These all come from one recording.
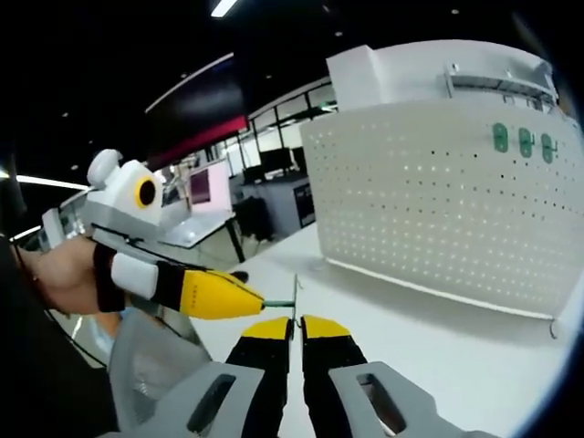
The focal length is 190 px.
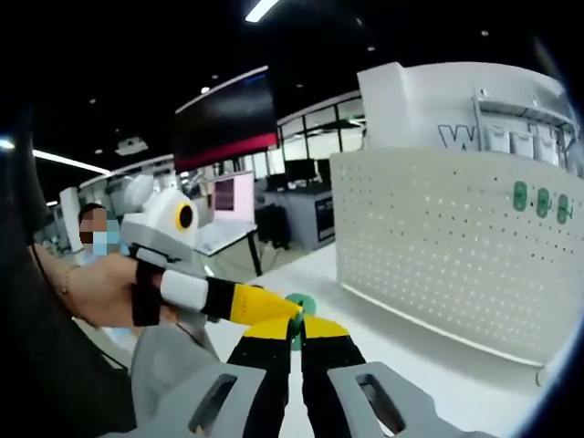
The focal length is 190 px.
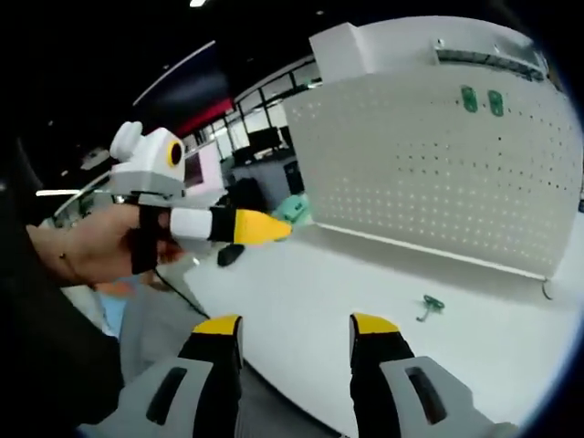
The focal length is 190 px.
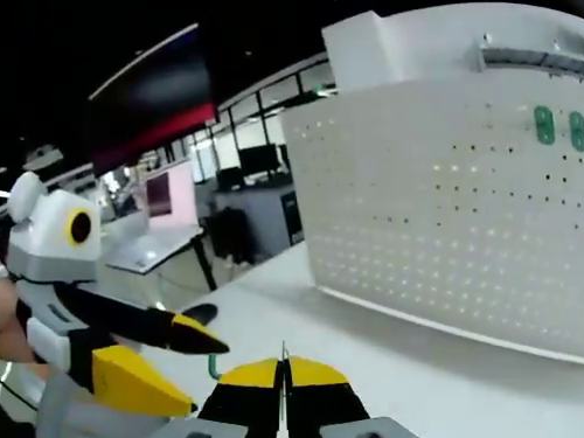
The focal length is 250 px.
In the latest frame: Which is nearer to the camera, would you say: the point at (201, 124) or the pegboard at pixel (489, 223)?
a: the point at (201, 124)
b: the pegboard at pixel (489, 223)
b
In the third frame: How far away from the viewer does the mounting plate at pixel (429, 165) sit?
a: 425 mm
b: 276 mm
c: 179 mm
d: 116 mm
b
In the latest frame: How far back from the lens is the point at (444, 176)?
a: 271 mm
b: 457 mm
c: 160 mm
a
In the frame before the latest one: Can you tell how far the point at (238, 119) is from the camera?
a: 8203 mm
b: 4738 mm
b
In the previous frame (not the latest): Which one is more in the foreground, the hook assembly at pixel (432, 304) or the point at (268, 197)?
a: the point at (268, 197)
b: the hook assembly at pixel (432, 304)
b
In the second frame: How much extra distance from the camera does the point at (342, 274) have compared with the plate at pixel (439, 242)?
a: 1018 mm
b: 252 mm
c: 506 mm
b
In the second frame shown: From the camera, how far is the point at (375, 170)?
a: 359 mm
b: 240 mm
a
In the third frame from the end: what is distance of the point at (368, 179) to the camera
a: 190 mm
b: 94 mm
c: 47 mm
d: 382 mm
d
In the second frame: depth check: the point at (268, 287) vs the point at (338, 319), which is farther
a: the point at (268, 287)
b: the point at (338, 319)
a
